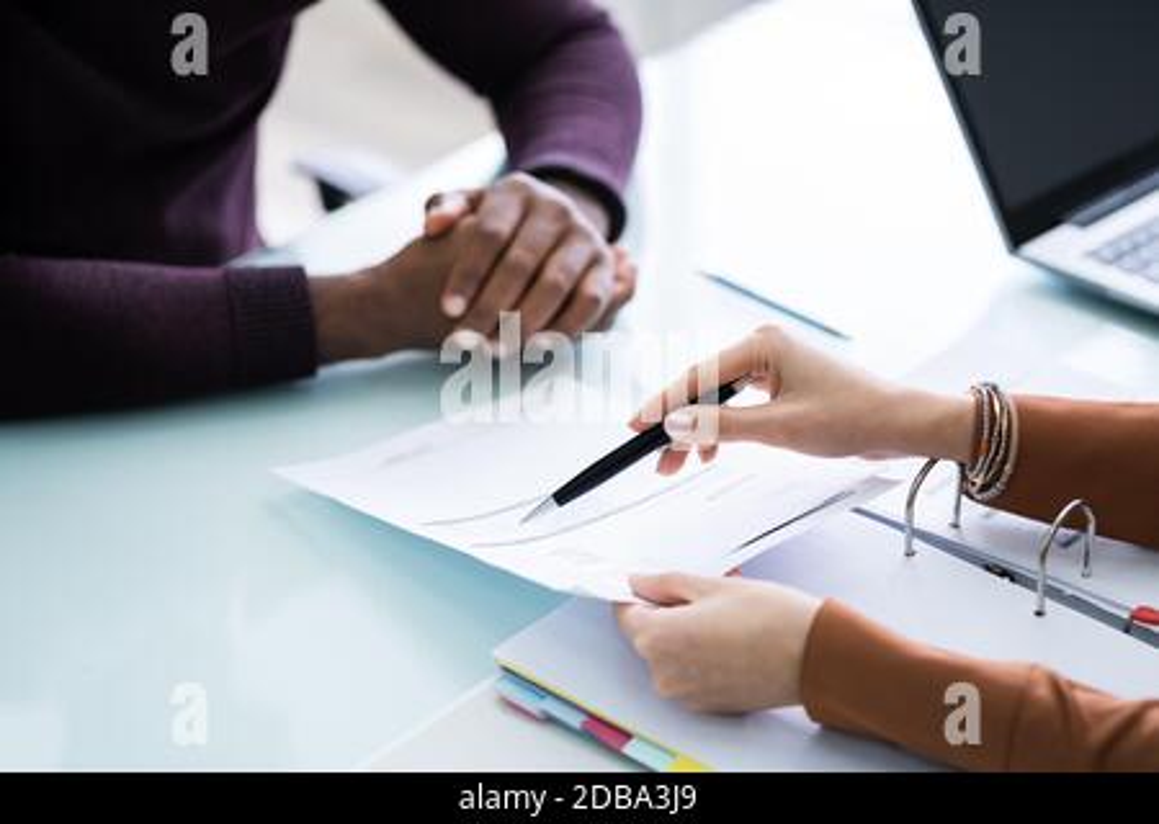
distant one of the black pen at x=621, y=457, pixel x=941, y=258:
pixel x=941, y=258
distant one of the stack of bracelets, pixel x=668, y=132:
pixel x=668, y=132
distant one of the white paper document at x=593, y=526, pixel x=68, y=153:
pixel x=68, y=153
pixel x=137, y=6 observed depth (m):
1.30
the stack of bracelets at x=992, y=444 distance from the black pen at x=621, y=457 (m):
0.18
